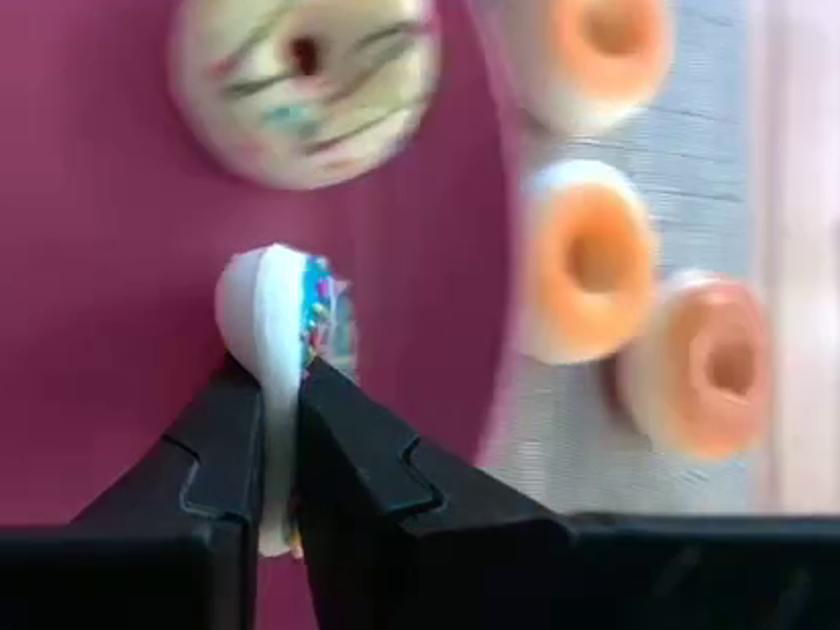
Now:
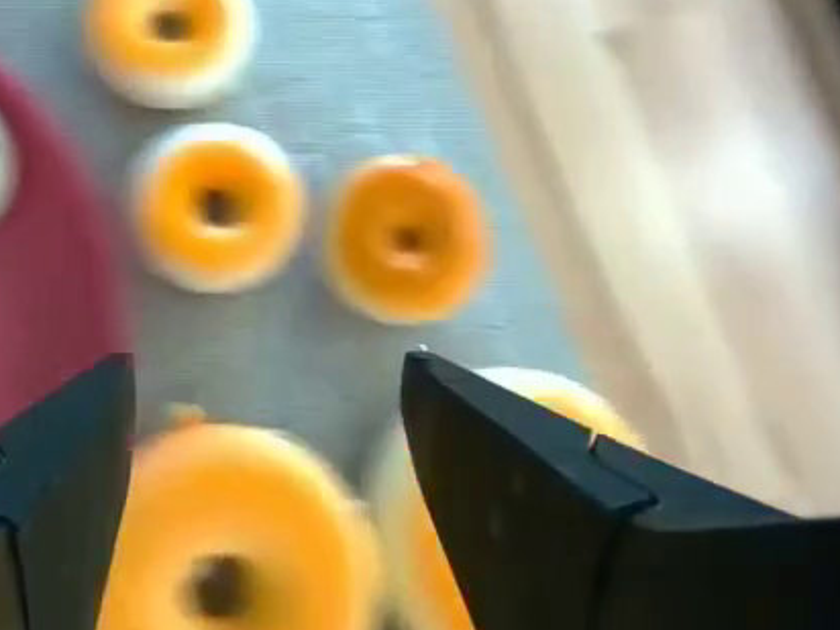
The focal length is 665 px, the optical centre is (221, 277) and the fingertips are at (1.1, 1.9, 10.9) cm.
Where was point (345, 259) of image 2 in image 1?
[664, 371]
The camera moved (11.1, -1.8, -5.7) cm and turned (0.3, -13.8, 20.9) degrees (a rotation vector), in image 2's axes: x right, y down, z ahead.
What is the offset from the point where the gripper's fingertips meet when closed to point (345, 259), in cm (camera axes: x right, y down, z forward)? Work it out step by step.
Match in image 1: (664, 371)
Lens distortion: small
With the camera's turn undone = (664, 371) rotated by (-0.3, 13.8, -20.9) degrees = (950, 161)
Parallax in x = 950 - 345 = 605 px
Pixels from centre = 950 - 221 = 729 px
Depth = (focal length * move right - pixels from centre * move ahead) / parallax = (665 * 11.1 - 729 * (-5.7)) / 605 = (7381.5 - (-4155.3)) / 605 = 11536.8 / 605 = 19.1 cm
Right of the camera = (x - centre x) * depth / focal length = (345 - 221) * 19.1 / 665 = 3.6 cm
Down from the camera = (y - centre y) * depth / focal length = (259 - 277) * 19.1 / 665 = -0.5 cm
Offset = (right, down, depth) - fingertips = (3.6, -0.5, 19.1) - (1.1, 1.9, 10.9) = (2.5, -2.4, 8.2) cm
Between the fingers? no
